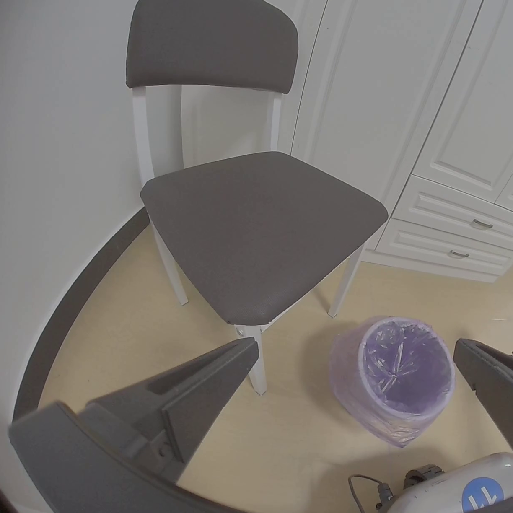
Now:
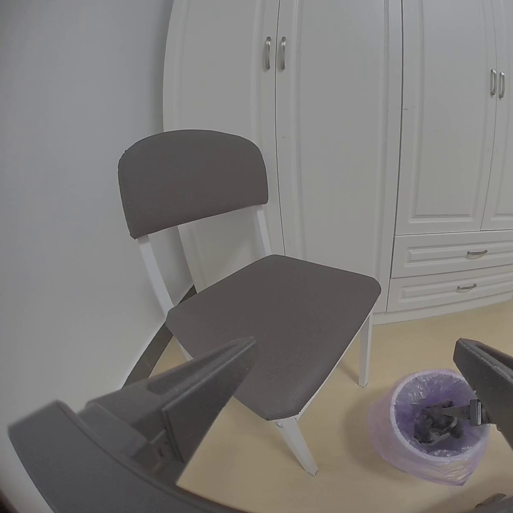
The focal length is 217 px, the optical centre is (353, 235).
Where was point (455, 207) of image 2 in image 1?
[480, 169]
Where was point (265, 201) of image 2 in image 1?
[286, 89]
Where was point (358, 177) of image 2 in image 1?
[395, 98]
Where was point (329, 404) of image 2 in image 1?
[293, 325]
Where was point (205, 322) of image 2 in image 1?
[185, 198]
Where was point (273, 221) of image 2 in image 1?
[288, 116]
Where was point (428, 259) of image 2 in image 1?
[434, 211]
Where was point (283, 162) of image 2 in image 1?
[319, 55]
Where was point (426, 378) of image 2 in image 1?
[404, 324]
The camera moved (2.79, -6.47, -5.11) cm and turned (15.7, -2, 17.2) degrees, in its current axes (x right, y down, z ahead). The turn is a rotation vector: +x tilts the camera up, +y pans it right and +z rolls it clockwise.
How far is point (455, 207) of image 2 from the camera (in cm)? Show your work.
In image 1: (480, 169)
Lens distortion: too large to triangulate
Depth ≈ 79.9 cm
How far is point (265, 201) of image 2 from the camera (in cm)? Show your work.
In image 1: (286, 89)
Lens distortion: too large to triangulate
Depth ≈ 61.8 cm
